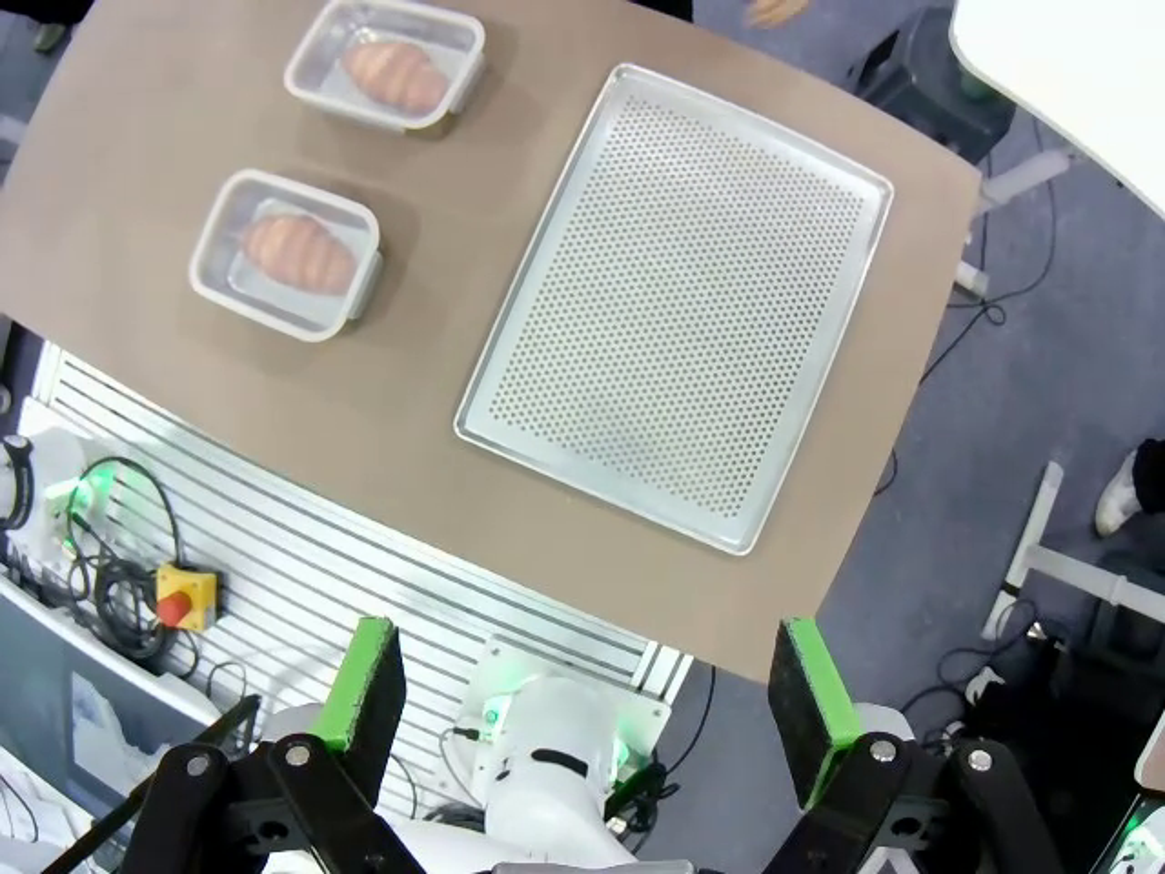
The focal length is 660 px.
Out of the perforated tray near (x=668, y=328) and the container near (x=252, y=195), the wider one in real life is the perforated tray.
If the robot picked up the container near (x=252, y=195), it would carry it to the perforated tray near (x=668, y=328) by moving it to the right in the frame.
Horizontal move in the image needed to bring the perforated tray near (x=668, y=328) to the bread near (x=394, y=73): left.
